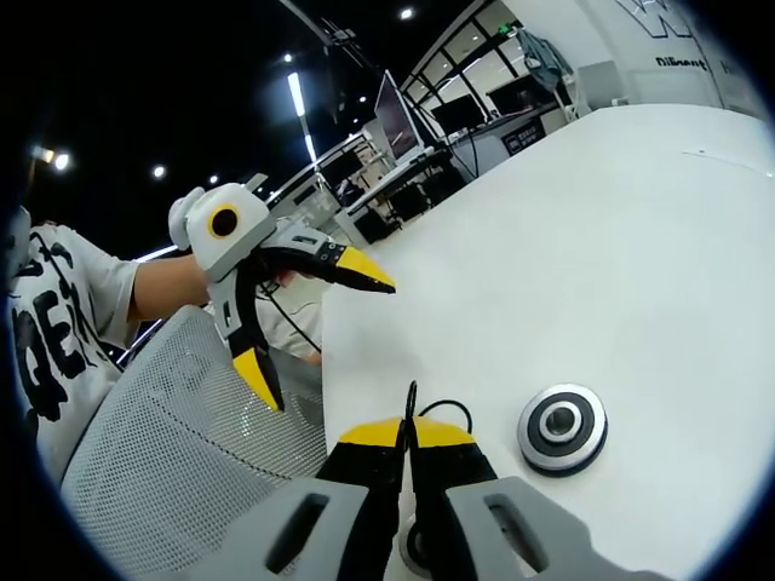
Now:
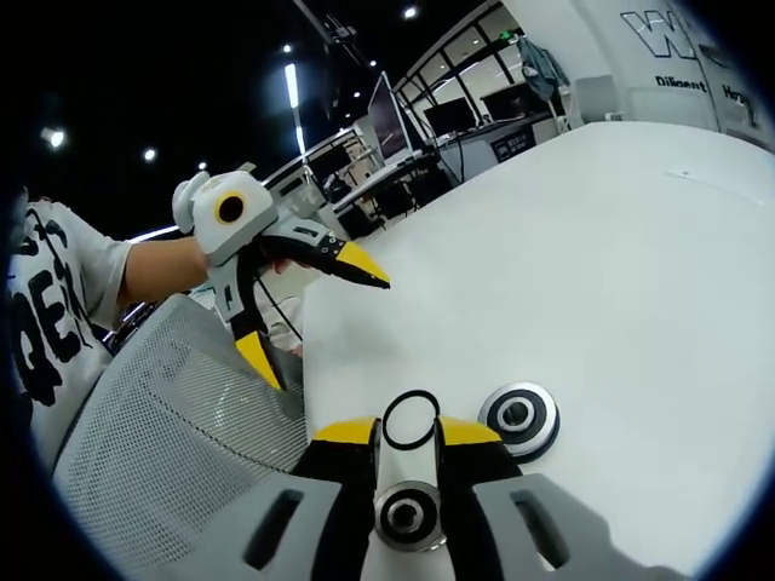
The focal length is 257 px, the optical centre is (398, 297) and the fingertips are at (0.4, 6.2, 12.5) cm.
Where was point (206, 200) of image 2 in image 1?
[199, 215]
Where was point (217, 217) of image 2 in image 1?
[211, 232]
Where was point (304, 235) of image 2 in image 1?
[303, 244]
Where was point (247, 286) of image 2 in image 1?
[247, 300]
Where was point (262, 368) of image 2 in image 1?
[258, 388]
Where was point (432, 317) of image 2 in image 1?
[452, 319]
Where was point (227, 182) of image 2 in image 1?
[218, 195]
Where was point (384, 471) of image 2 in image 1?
[409, 475]
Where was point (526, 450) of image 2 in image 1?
[571, 462]
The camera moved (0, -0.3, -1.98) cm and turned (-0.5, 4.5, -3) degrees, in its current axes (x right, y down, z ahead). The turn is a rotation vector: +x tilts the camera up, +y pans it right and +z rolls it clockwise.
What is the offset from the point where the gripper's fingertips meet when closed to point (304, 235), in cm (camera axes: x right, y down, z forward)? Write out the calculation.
In image 1: (303, 244)
Lens distortion: too large to triangulate
Depth by eye ≈ 21.0 cm
Right of the camera ≈ -8.2 cm
Down from the camera ≈ -5.4 cm
From the fingertips = (right, down, depth) - fingertips = (-8.2, -5.4, 21.0) - (0.4, 6.2, 12.5) = (-8.6, -11.6, 8.5) cm
Would the fingertips close on that exact spot? no
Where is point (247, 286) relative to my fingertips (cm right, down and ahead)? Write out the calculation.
In image 1: (247, 300)
Lens distortion: too large to triangulate
Depth by eye ≈ 19.5 cm
Right of the camera ≈ -13.0 cm
Down from the camera ≈ -1.0 cm
From the fingertips = (right, down, depth) - fingertips = (-13.0, -1.0, 19.5) - (0.4, 6.2, 12.5) = (-13.4, -7.2, 7.0) cm
Would the fingertips close on that exact spot? no
